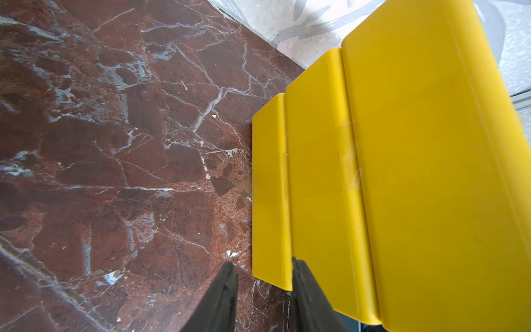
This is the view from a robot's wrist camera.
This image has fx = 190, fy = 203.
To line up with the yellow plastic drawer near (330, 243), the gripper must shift right.
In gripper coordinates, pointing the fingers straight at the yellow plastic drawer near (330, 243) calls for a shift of 1.9 inches right and 0.9 inches down.
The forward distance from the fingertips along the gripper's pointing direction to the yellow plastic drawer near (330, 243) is 1.4 inches.
